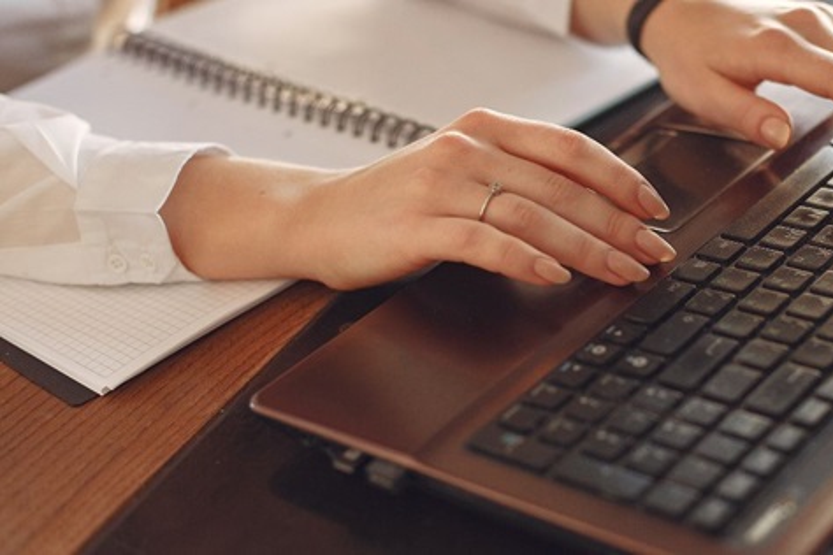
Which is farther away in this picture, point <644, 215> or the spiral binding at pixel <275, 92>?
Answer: the spiral binding at pixel <275, 92>
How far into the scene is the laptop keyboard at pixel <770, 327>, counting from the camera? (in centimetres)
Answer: approx. 85.5 cm
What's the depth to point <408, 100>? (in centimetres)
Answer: approx. 116.4 cm
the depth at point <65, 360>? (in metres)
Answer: approx. 0.940 m
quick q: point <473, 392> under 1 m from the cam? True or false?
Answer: true
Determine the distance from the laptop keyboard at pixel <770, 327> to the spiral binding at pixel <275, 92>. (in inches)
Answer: approx. 17.1 in
